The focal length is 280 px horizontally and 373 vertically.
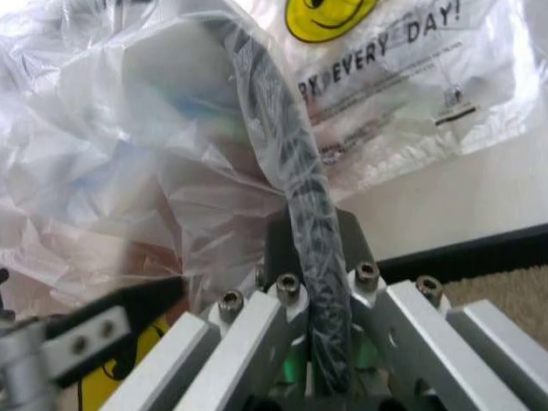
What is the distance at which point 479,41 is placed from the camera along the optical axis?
0.899ft

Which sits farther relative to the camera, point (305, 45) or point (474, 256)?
point (474, 256)

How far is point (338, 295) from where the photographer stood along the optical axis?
0.088 metres

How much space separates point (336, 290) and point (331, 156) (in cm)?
25.5

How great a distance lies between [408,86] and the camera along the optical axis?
0.294 m

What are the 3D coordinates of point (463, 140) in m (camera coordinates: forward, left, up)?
(0.288, -0.194, 0.050)

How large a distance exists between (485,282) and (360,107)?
274 mm

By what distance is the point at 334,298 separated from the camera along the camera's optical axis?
8.8 centimetres

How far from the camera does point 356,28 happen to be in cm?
29.3

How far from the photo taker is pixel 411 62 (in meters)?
0.290

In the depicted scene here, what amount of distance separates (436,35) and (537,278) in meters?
0.283

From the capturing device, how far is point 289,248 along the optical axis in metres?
0.105

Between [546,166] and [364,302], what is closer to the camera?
[364,302]

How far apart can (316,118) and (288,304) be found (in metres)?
0.254

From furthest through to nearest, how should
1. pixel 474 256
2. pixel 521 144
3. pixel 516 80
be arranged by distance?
pixel 474 256
pixel 521 144
pixel 516 80

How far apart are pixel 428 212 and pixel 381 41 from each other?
0.196 m

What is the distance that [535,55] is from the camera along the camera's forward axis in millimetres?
271

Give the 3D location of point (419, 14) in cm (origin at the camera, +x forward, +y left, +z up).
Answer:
(28.0, -14.5, 14.3)

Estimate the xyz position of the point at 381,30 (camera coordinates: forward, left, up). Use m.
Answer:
(0.290, -0.111, 0.135)

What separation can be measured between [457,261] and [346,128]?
238 millimetres

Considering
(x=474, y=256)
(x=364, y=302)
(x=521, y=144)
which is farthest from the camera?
(x=474, y=256)

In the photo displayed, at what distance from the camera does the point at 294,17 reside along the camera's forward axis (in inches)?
11.57

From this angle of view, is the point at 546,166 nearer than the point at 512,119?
No
